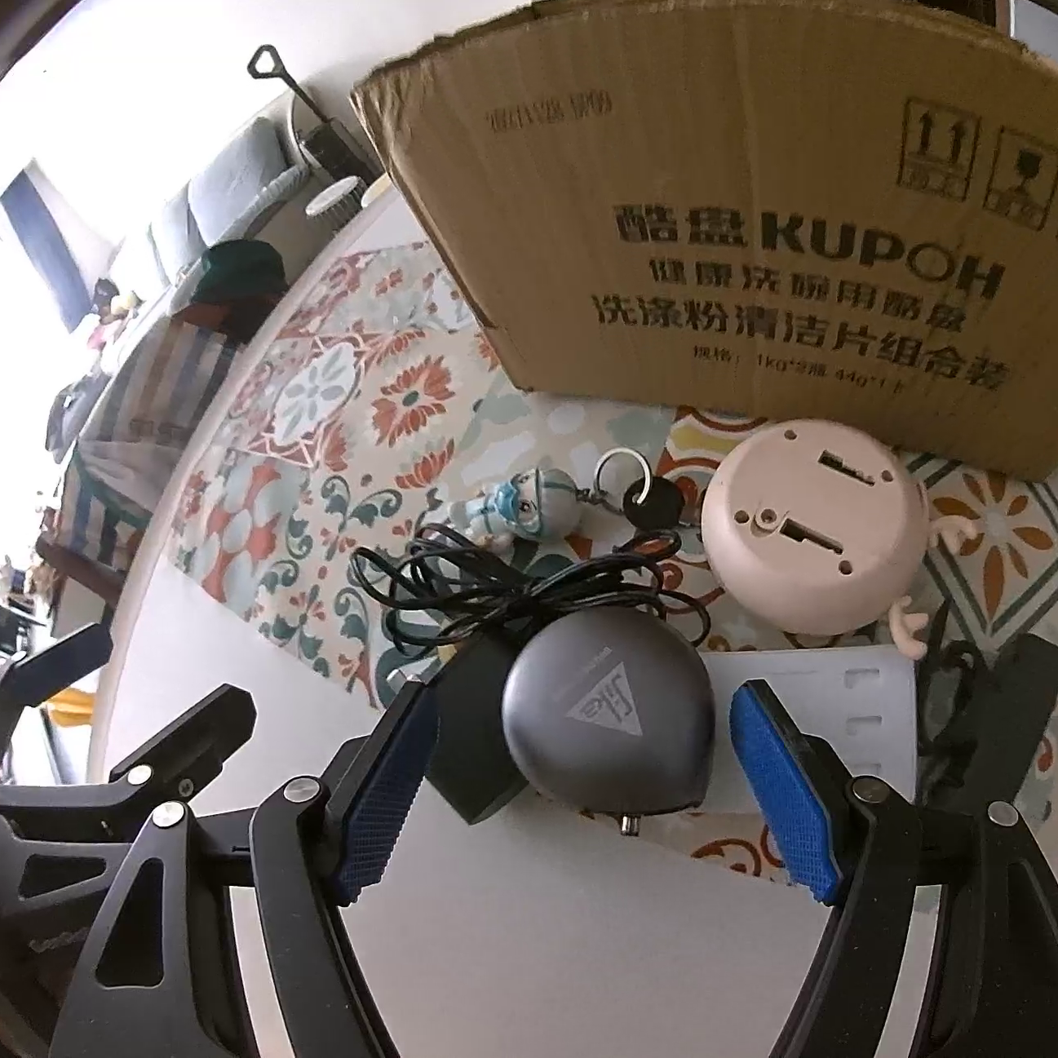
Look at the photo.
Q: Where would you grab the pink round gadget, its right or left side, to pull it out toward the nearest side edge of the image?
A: right
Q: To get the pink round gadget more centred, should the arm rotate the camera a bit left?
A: no
